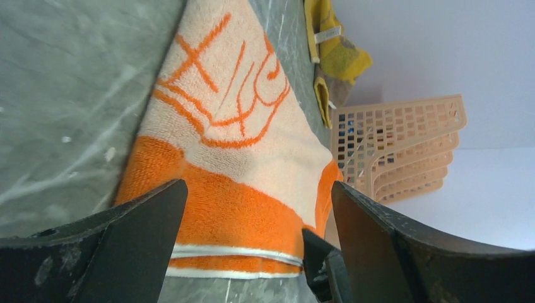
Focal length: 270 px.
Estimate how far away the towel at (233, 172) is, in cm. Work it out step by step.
Actual size ≈ 18.4 cm
Edge pixels: (199, 276), (274, 52)
Size in pixels = √((274 - 199)² + (276 - 52)²) = 236 px
Distance = focal length × actual size / size in pixels = 270 × 18.4 / 236 = 21.1 cm
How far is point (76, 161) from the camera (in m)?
0.111
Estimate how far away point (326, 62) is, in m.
0.513
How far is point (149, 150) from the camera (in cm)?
13.5
